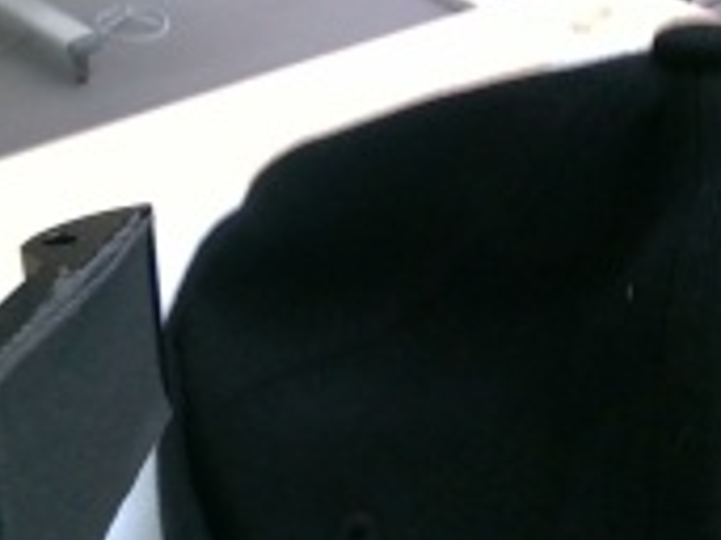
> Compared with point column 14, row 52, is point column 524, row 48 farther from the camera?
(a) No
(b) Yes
a
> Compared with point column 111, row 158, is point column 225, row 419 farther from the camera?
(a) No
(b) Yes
a
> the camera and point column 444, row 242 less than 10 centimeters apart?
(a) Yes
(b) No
b
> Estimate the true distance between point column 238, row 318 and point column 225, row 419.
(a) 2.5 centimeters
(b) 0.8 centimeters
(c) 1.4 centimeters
a
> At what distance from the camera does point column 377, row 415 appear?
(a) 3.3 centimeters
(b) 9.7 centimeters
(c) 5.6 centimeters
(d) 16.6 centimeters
d
